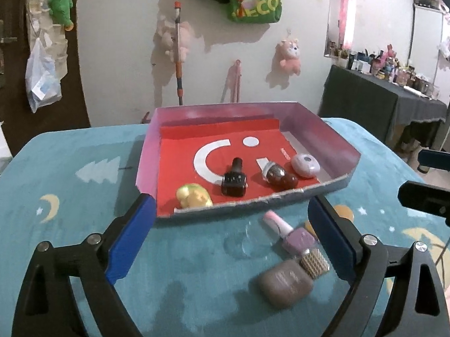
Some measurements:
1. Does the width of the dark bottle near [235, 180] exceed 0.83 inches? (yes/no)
yes
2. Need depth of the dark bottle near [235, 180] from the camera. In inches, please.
11.2 inches
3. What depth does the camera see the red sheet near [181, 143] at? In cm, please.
39.7 centimeters
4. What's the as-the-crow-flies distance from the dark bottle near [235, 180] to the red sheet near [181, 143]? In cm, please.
16.1 centimeters
